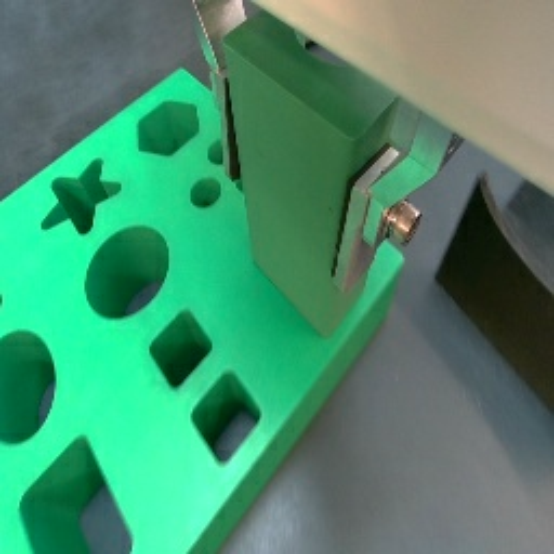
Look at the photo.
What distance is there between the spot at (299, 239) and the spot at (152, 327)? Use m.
Roughly 0.098 metres.
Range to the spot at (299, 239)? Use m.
0.143 metres or so.
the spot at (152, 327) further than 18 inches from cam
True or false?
False
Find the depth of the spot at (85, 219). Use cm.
I'd say 27.0 centimetres.
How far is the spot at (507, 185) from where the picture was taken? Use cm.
The spot at (507, 185) sits about 27.9 centimetres away.
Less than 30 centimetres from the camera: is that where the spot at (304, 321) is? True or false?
True
